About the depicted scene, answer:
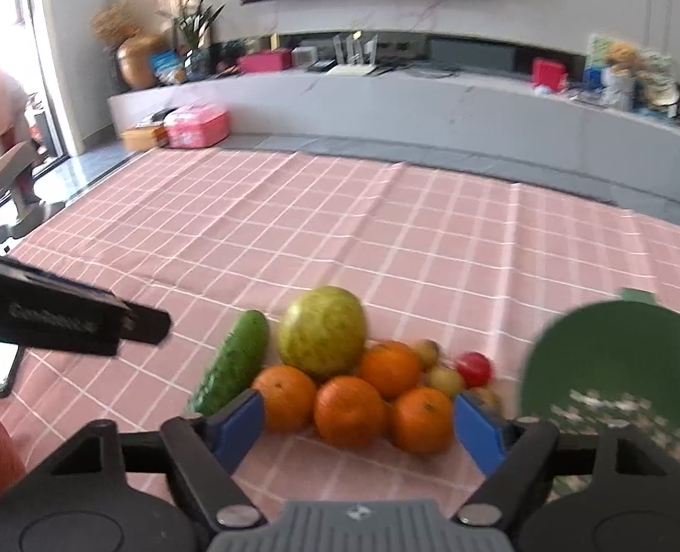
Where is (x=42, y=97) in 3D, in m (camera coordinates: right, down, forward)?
(-2.081, -1.272, 2.097)

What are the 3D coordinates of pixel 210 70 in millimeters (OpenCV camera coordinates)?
(-742, -1173, 2051)

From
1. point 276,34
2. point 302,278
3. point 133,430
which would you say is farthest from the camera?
point 276,34

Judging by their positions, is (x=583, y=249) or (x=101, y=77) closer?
(x=583, y=249)

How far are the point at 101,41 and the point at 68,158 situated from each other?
852mm

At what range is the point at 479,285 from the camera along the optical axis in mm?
372

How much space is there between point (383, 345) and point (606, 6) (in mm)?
1833

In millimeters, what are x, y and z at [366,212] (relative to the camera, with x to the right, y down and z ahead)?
(31, -75, 486)

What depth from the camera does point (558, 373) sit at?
23.3 centimetres

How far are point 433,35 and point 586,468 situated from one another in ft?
6.411

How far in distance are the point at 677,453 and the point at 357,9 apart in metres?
2.010

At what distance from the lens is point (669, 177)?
1260mm

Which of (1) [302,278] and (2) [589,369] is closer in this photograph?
(2) [589,369]

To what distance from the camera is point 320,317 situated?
27.1 centimetres

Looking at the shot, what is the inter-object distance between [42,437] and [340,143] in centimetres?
171.7

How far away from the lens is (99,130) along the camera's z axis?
242.5 centimetres

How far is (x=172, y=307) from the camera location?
0.378m

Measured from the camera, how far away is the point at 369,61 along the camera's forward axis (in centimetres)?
173.3

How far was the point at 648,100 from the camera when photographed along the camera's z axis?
49.21 inches

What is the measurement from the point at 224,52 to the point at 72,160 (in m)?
1.266

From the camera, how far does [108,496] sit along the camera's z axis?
5.3 cm

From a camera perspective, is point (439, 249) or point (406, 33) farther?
point (406, 33)

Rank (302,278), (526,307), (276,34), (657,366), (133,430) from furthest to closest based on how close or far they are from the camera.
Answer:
(276,34), (302,278), (526,307), (133,430), (657,366)
